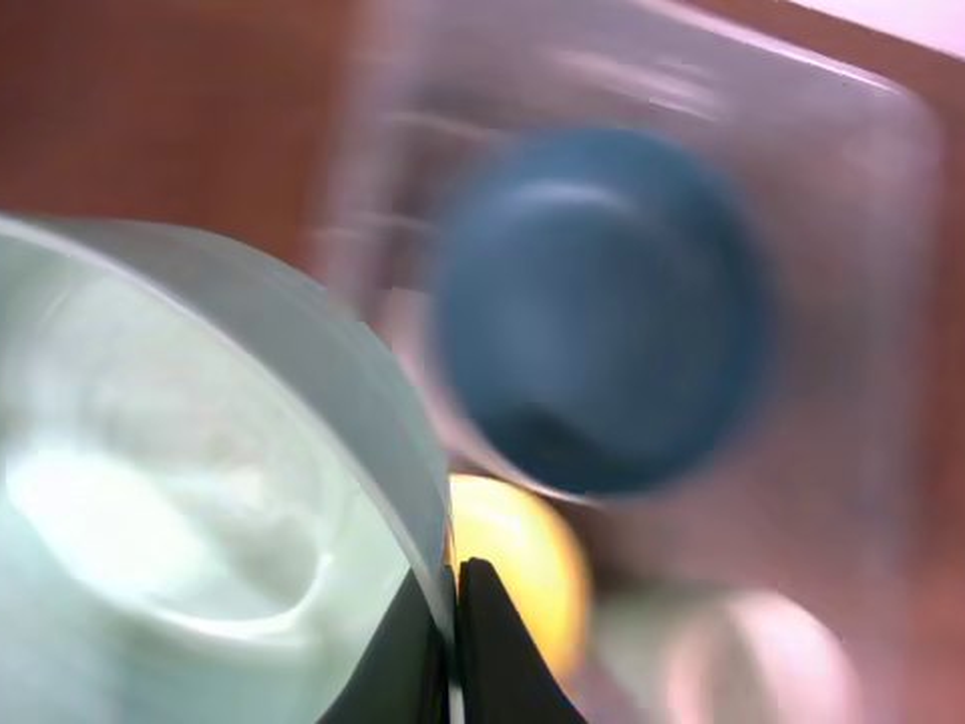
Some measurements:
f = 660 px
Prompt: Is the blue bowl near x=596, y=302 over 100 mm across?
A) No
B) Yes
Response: B

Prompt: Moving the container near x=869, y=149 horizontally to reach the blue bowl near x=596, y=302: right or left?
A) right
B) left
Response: B

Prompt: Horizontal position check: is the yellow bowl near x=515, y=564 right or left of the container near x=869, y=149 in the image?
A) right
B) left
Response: B

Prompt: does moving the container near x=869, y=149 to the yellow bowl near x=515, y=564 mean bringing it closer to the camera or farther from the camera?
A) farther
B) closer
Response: B

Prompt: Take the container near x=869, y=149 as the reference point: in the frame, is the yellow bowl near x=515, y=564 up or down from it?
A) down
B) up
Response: A

